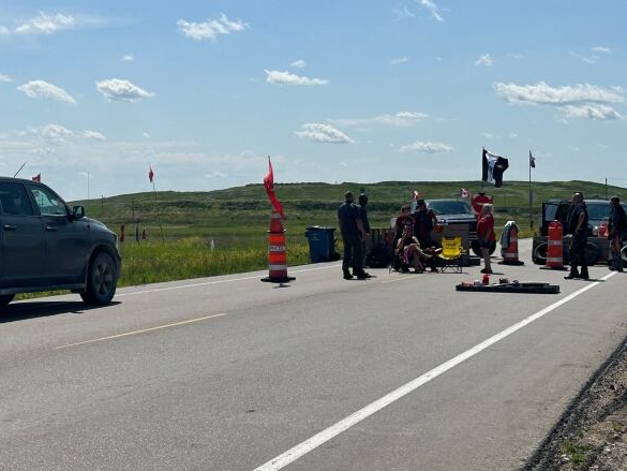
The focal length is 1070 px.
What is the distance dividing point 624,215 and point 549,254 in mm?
2223

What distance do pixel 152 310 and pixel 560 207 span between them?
16.1 meters

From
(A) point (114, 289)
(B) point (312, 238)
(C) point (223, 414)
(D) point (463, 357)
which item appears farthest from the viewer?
(B) point (312, 238)

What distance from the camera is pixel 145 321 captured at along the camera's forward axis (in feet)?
47.9

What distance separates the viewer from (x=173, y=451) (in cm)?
697

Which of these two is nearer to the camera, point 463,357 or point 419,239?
point 463,357

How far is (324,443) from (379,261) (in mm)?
21097

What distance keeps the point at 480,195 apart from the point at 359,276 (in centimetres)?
1057

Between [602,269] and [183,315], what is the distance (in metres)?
14.4

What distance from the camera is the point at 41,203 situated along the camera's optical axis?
54.2 ft

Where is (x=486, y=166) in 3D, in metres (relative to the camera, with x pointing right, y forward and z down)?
(6.43, 39.65, -2.56)

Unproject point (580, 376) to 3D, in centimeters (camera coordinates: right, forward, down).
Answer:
(253, 1009, 133)

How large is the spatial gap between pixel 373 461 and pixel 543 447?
4.16ft

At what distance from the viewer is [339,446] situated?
713 cm

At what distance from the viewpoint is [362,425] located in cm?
779

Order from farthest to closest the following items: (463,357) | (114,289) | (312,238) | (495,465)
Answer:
(312,238) → (114,289) → (463,357) → (495,465)

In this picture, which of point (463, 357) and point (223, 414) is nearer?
point (223, 414)

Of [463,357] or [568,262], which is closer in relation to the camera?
[463,357]

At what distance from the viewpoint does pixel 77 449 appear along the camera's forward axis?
7.01m

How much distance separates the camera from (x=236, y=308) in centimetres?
1634

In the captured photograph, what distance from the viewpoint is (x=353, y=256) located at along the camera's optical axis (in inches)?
955

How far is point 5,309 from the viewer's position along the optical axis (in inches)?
671

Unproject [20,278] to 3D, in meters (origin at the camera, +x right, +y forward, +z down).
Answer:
(-4.31, 15.72, 0.63)
